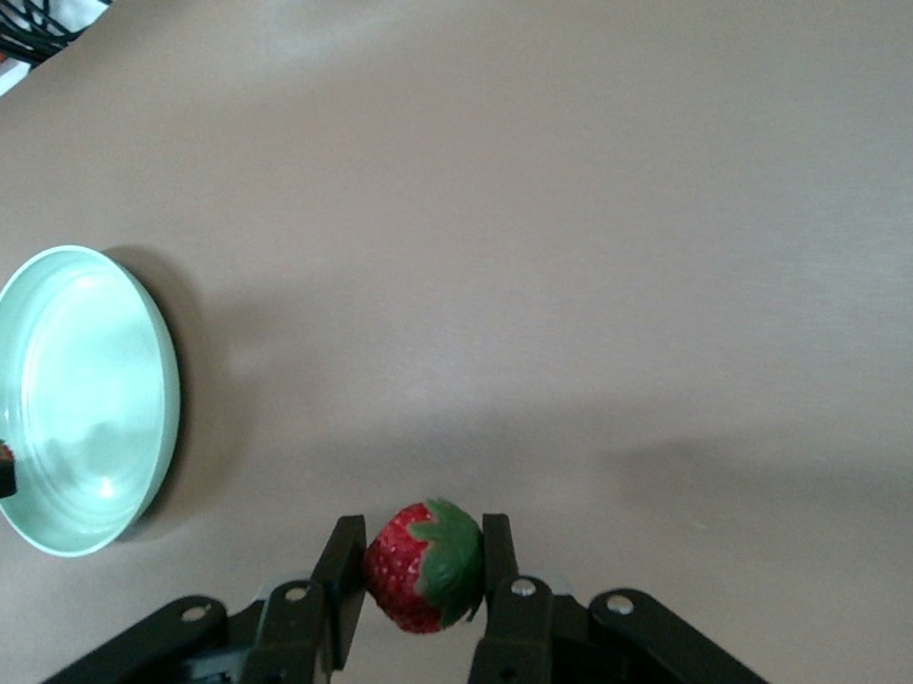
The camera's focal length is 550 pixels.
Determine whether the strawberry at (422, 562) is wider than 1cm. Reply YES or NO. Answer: YES
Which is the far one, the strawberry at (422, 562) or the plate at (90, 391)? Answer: The plate
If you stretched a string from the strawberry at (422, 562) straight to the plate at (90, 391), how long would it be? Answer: 340mm
